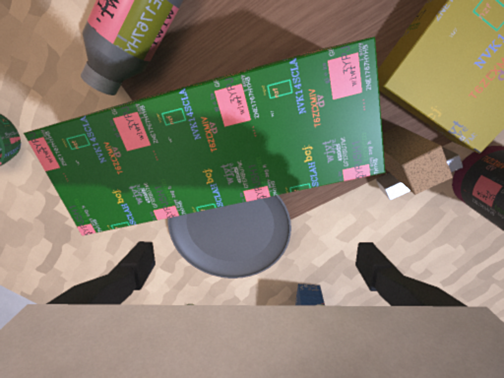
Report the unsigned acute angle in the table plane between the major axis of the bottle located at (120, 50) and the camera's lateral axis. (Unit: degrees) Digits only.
53
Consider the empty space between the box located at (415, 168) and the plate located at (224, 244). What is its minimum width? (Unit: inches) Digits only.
4.1
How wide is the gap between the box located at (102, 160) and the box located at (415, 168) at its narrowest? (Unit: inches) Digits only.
1.5
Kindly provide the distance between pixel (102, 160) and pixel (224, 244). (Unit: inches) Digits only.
8.0
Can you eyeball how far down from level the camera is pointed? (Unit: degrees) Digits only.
66
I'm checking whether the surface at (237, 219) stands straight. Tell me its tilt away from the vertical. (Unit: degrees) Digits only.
90
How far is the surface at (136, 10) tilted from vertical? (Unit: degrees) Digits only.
68
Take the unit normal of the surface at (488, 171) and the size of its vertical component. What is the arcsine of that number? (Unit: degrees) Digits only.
0
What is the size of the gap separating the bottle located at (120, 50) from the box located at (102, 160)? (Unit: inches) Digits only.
0.3
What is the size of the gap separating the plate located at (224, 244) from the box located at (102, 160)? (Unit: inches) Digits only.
0.7
